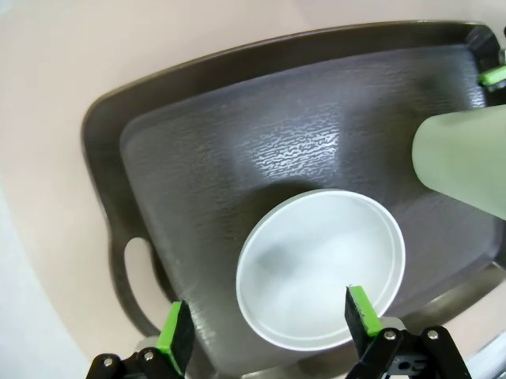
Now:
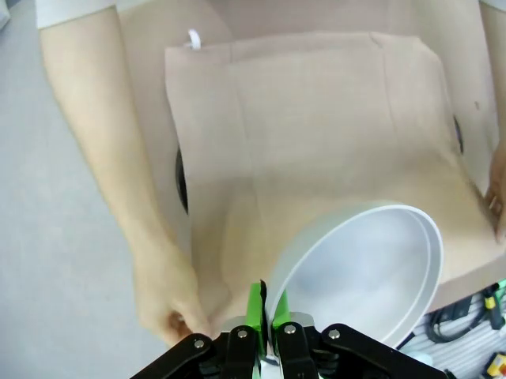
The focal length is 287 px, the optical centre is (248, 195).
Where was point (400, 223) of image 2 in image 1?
moved
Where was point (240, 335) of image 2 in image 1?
on the gripper
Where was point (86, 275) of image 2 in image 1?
out of view
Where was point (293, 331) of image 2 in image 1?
on the gripper
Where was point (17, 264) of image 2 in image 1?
out of view
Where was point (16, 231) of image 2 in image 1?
out of view
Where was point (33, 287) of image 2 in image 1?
out of view
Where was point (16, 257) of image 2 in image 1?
out of view
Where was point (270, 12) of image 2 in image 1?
out of view
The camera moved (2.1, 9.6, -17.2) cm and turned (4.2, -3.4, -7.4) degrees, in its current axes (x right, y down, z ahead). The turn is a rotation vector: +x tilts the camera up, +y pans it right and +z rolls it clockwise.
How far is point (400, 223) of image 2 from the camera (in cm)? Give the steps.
In image 1: it moved, so can't triangulate
Estimated depth: about 14.4 cm
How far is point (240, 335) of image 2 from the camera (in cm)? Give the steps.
In image 1: it moves with the camera, so can't triangulate
Estimated depth: about 9.5 cm
